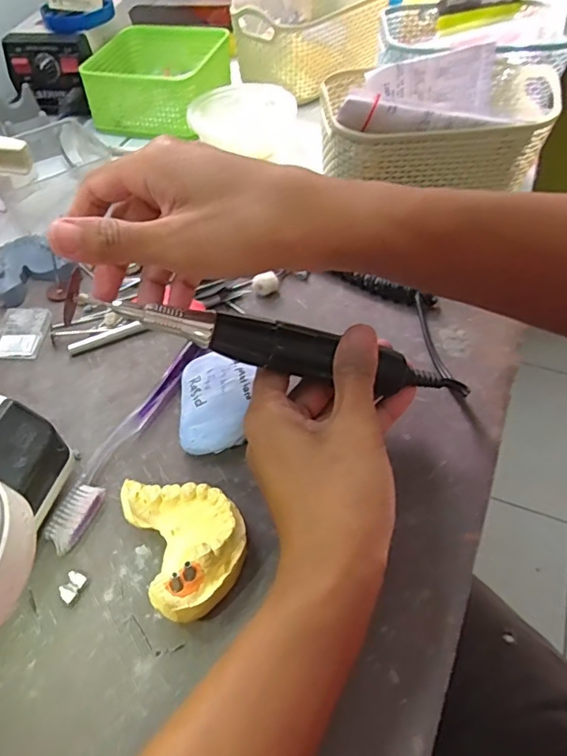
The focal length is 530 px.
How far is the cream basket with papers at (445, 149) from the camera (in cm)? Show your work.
Edge pixels: (319, 106), (562, 106)
Real size ≈ 20.0 cm
Size in pixels = 562 − 319 = 243 px
Depth = focal length × real size ÷ size in pixels = 530 × 20.0 ÷ 243 = 43.6 cm
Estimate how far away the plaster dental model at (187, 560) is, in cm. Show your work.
Edge pixels: (185, 483), (185, 623)
Real size ≈ 7.2 cm
Size in pixels = 623 − 483 = 140 px
Depth = focal length × real size ÷ size in pixels = 530 × 7.2 ÷ 140 = 27.3 cm
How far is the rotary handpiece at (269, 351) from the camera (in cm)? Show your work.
Edge pixels: (113, 303), (468, 394)
Real size ≈ 19.6 cm
Size in pixels = √((468 − 113)² + (394 − 303)²) = 366 px
Depth = focal length × real size ÷ size in pixels = 530 × 19.6 ÷ 366 = 28.4 cm
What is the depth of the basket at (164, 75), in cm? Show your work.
Edge pixels: (82, 80), (231, 80)
Real size ≈ 16.5 cm
Size in pixels = 231 − 82 = 149 px
Depth = focal length × real size ÷ size in pixels = 530 × 16.5 ÷ 149 = 58.7 cm
